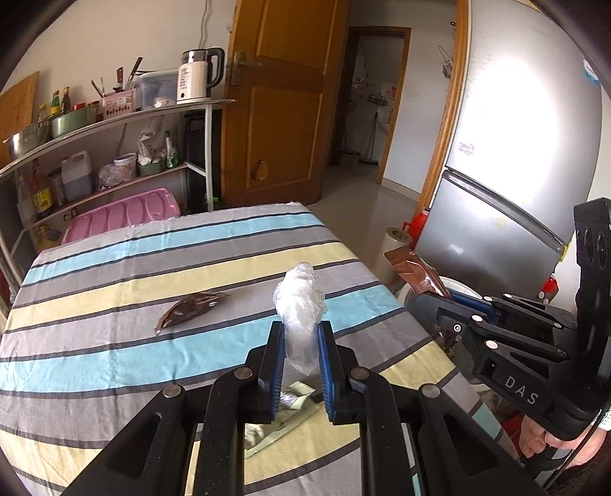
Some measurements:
please estimate depth for the spot at pixel (335, 355)
[A] 3.6 inches [B] 7.6 inches [C] 16.1 inches
[A] 3.6 inches

How much distance separates the camera from the spot at pixel (414, 152)?
[A] 53.2 inches [B] 35.8 inches [C] 79.1 inches
[C] 79.1 inches

Which sits further from the lens, the spot at pixel (388, 255) or the spot at pixel (329, 202)?
[A] the spot at pixel (329, 202) [B] the spot at pixel (388, 255)
[A] the spot at pixel (329, 202)

How far would I have to move to get from the spot at pixel (388, 255) to the spot at pixel (414, 152) in a straight line?
[A] 95.9 inches [B] 209.4 inches
[A] 95.9 inches

